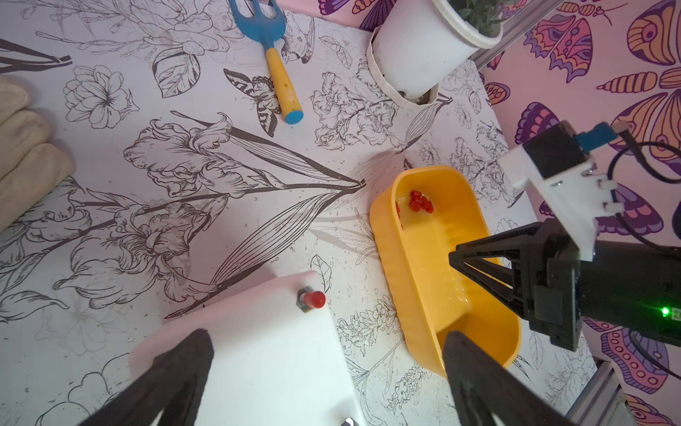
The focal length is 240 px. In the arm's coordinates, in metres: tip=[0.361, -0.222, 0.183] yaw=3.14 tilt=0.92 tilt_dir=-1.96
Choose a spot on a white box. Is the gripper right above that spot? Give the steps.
White box: at (265, 350)
Spot straight below the gripper: (284, 331)
Error right in the picture: about -0.011 m
Error up in the picture: about -0.009 m
Picture right, in the arm's axes = (cos(yaw), sin(yaw)) = (cos(3.14), sin(3.14)) = (-1.000, 0.002)
Picture up, in the arm's axes = (-sin(yaw), cos(yaw)) = (-0.002, -1.000)
Move = error right * picture right + error up * picture up = -0.011 * (-1.000, 0.002) + (-0.009) * (-0.002, -1.000) = (0.011, 0.009) m
Target = tip + move = (0.361, -0.222) + (0.011, 0.009) = (0.372, -0.213) m
Distance to move = sqrt(0.011^2 + 0.009^2) = 0.014 m
Lined up (within 0.02 m)? 0.014 < 0.02, so yes
